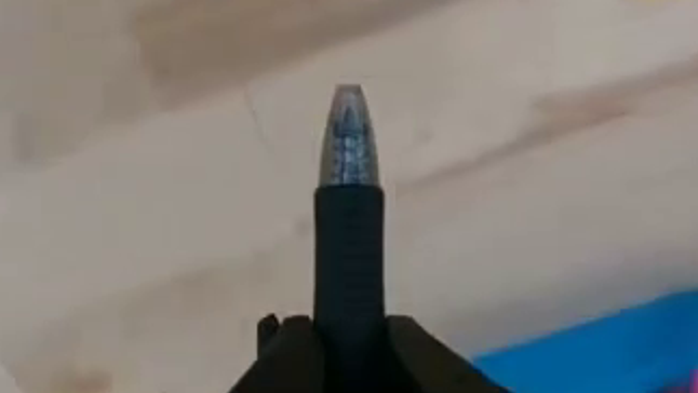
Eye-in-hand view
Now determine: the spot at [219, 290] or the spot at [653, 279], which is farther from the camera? The spot at [653, 279].
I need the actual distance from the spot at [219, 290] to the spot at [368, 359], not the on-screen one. About 109 mm.
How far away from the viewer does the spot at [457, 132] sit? About 191 mm.
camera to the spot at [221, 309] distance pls About 201 mm.
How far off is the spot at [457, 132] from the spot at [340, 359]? About 108 mm.
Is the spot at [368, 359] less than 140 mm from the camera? Yes.
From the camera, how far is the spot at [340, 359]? About 95 mm.
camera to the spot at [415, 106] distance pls About 185 mm.
